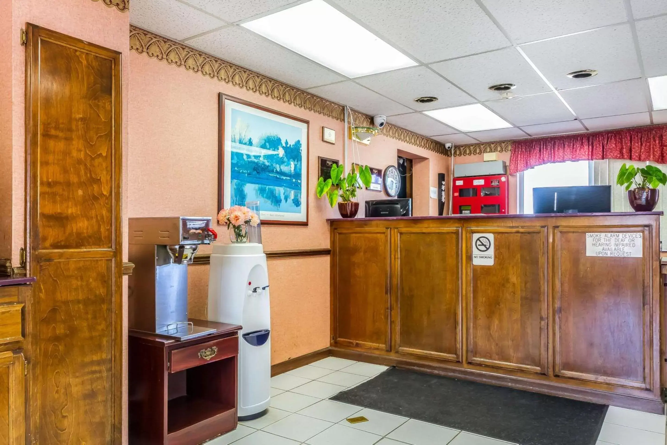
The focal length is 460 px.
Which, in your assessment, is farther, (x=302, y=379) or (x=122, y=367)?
(x=302, y=379)

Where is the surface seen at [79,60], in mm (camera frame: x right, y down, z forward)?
(-1267, -810, 2281)

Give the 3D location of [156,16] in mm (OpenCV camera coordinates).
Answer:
(-1145, -1327, 2949)

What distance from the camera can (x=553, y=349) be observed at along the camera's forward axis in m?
3.66

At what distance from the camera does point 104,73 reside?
7.80 feet

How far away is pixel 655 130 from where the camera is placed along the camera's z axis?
5.90m

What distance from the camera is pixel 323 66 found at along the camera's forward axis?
3846mm

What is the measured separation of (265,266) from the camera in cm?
326

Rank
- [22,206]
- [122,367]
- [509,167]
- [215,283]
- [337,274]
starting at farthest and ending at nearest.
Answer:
[509,167] > [337,274] > [215,283] > [122,367] > [22,206]

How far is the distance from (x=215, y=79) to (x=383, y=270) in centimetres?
235

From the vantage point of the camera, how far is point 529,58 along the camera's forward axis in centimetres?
369

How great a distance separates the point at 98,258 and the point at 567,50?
3.56m

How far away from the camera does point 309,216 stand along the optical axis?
15.0ft

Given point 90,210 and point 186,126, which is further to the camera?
point 186,126

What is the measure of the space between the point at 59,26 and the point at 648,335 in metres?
4.21

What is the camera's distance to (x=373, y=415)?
319 cm

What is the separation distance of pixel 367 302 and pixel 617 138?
168 inches

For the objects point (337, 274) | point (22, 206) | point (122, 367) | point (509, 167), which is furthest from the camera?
point (509, 167)

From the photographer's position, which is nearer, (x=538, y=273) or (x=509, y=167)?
(x=538, y=273)

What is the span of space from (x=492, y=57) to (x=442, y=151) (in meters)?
3.70

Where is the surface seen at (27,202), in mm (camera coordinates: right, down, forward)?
(-1393, -90, 2082)

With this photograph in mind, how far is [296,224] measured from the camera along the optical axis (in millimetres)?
4367

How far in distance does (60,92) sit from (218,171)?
1497 millimetres
